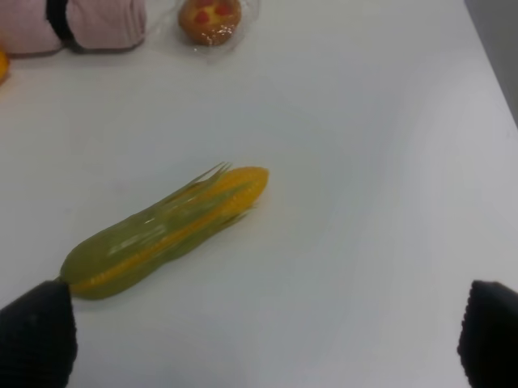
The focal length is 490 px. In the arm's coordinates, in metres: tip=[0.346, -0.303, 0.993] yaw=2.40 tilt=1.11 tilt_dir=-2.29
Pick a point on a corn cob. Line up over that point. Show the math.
Corn cob: at (162, 230)
Spot straight below the gripper: below the image
Gap right in the image ≈ -0.080 m
Gap up in the image ≈ 0.178 m
Image right, in the arm's axes = (cos(yaw), sin(yaw)) = (cos(2.40), sin(2.40)) = (-0.737, 0.675)
Image up, in the arm's axes = (-sin(yaw), cos(yaw)) = (-0.675, -0.737)
Move = gap right * image right + gap up * image up = -0.080 * (-0.737, 0.675) + 0.178 * (-0.675, -0.737) = (-0.061, -0.185) m
New position = tip + move = (0.346, -0.303) + (-0.061, -0.185) = (0.285, -0.488) m
Distance to move = sqrt((-0.061)^2 + (-0.185)^2) = 0.195 m
Already lined up (within 0.02 m)? 0.195 >= 0.02, so no
